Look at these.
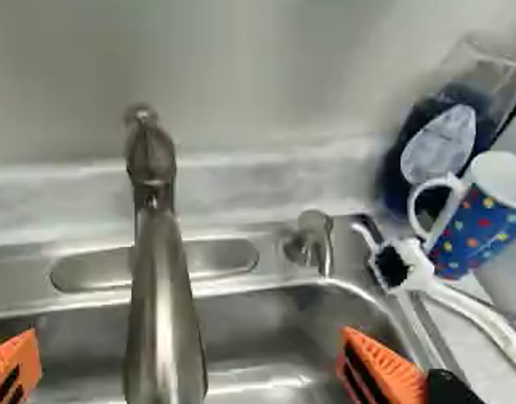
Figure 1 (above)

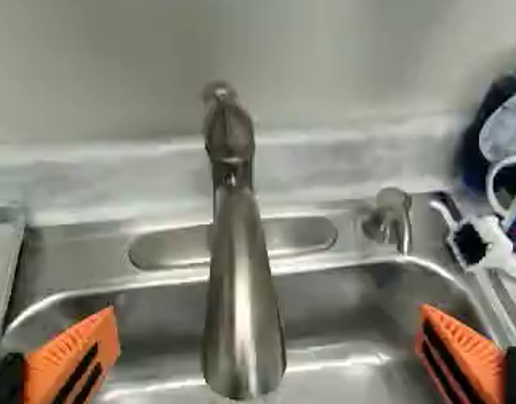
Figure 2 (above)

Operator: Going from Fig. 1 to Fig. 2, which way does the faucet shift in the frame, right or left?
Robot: right
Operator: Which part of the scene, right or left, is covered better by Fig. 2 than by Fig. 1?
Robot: left
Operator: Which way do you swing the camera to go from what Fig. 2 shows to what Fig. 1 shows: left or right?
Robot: right
